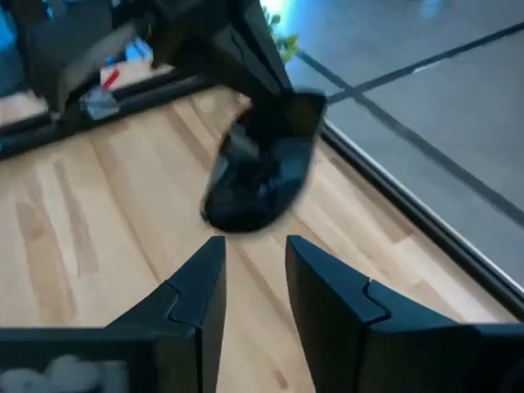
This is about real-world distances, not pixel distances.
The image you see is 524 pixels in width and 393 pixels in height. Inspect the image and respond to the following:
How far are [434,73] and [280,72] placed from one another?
8.145 ft

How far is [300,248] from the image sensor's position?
0.326 ft

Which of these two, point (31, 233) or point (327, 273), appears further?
point (31, 233)

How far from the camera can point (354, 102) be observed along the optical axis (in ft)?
6.928

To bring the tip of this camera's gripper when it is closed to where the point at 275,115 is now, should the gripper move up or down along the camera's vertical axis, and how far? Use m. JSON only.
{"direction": "up", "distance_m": 0.066}

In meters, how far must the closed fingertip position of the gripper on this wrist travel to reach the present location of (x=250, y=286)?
0.355

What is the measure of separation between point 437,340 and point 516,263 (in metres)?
1.764

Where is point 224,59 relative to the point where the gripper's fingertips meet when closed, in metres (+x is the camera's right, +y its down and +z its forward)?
(-0.021, -0.090, 0.076)

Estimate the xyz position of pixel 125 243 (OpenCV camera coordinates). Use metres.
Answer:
(-0.190, 0.066, 0.478)

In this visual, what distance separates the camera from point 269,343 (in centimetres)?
40.9

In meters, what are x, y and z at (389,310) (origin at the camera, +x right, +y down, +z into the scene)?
(0.023, 0.021, 0.067)

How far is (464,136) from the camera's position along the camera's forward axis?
1.963 meters

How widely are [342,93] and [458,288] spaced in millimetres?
1858

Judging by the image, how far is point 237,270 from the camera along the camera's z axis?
1.523 ft

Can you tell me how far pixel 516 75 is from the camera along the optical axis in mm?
2348

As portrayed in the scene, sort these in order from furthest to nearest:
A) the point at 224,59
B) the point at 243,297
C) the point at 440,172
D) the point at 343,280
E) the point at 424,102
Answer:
1. the point at 424,102
2. the point at 440,172
3. the point at 243,297
4. the point at 224,59
5. the point at 343,280

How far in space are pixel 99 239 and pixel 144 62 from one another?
43.8 cm

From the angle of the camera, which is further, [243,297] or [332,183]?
[332,183]

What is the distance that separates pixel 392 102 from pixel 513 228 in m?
0.922

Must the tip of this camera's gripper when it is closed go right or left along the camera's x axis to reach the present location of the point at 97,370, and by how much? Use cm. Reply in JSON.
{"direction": "left", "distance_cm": 1.7}

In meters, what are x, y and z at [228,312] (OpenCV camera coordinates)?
(-0.041, 0.140, 0.428)

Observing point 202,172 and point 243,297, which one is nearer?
point 243,297

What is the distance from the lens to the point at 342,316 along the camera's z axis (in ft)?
0.236

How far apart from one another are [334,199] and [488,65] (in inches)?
96.20

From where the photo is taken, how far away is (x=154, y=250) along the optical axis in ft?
1.556

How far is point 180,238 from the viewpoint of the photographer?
489 mm

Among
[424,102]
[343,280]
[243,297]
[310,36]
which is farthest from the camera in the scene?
[310,36]
